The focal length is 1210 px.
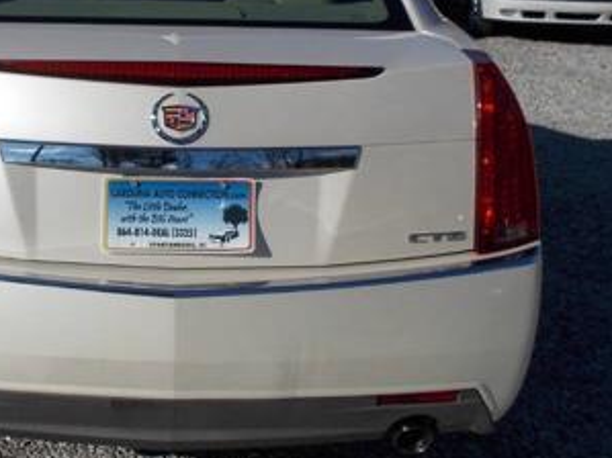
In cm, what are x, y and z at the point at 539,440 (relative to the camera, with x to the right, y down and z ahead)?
(73, 67, 398)

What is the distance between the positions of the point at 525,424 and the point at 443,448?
1.08 ft

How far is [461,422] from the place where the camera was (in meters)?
3.18

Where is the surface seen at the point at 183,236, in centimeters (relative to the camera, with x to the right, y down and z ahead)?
(-29, 2, 288)

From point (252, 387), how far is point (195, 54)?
82 centimetres

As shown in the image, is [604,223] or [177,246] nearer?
[177,246]

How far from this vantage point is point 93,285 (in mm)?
2857

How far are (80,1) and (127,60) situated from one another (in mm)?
831

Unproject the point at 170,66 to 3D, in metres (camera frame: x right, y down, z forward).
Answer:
(-0.32, -0.39, 2.86)

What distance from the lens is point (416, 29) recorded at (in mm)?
3475

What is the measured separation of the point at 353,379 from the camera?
2982 millimetres

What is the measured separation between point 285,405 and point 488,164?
781mm

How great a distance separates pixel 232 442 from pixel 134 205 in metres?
0.65

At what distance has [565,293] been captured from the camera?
5250 millimetres

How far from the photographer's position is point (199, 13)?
351cm

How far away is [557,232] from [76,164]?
3693 mm

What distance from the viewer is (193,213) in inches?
113

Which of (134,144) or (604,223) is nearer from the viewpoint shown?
(134,144)

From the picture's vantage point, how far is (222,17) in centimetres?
346

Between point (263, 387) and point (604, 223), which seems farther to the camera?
point (604, 223)

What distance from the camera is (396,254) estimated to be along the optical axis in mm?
2992
